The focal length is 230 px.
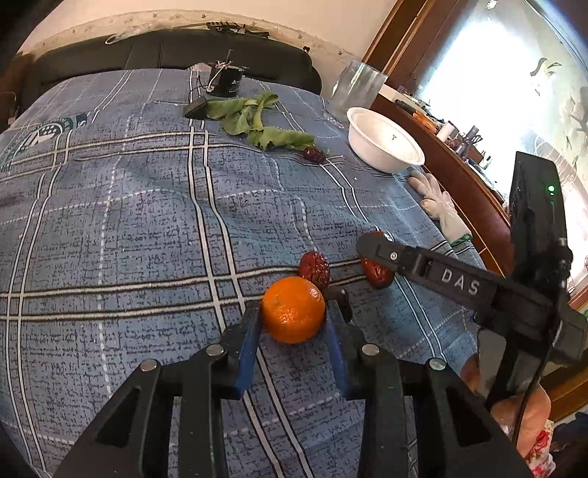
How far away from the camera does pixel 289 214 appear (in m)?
0.179

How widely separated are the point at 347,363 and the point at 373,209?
0.209 m

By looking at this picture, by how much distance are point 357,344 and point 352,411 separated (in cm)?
6.6

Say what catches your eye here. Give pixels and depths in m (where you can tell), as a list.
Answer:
- white glove (443,210): 0.302 m
- orange tangerine (293,310): 0.110 m
- clear glass (358,88)
- white bowl (382,142)
- wrinkled red date (314,269): 0.145 m

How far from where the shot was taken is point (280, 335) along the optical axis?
0.111 meters

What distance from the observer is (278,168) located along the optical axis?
21.6 cm

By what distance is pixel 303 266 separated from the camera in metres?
0.147

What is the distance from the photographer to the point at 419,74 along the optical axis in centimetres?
78.6

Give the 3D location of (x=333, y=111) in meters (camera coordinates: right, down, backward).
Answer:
(0.084, -0.279, -0.399)

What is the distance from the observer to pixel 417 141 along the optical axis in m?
0.690

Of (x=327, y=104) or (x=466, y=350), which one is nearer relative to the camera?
(x=466, y=350)

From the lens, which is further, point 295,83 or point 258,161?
point 295,83

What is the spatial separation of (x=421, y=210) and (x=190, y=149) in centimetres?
30.8

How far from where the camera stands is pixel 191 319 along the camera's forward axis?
0.110 m

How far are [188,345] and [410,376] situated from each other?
0.104 m

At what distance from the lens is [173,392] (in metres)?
0.061

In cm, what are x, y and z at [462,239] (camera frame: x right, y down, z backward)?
(27.9, -1.4, -29.6)

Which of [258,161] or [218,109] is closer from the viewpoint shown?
[258,161]
